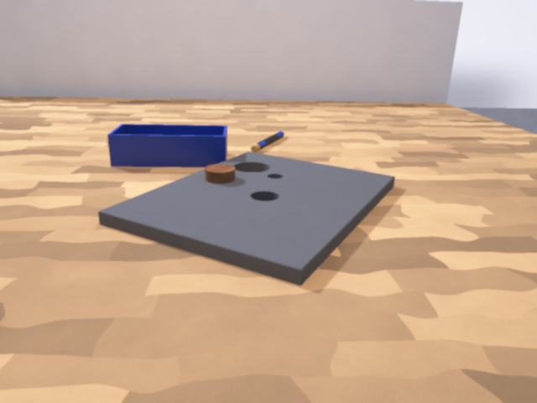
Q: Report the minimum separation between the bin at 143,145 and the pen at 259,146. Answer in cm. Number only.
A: 2.4
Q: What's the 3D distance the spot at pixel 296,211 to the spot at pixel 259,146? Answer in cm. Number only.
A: 17.9
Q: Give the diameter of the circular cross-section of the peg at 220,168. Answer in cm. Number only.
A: 2.2
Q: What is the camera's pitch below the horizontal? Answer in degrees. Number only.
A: 21
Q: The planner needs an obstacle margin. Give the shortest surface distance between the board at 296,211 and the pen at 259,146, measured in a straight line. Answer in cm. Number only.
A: 2.9
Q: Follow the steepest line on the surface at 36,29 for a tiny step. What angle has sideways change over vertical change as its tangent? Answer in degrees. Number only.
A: 0
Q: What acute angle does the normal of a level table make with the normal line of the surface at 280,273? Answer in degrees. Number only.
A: 90
